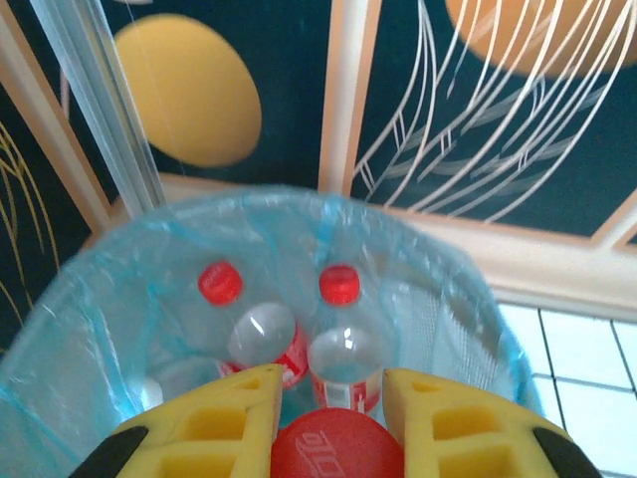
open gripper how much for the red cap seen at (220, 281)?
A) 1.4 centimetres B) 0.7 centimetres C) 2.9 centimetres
C

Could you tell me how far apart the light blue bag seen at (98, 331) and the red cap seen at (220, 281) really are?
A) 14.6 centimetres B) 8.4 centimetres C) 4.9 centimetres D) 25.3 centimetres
B

